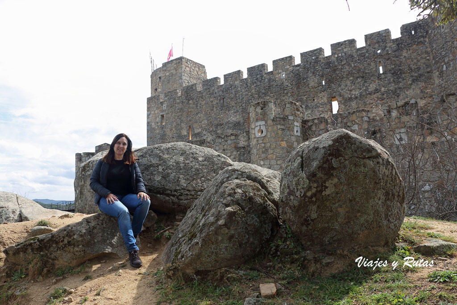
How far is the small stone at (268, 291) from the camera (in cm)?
313.9
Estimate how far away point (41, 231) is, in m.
5.387
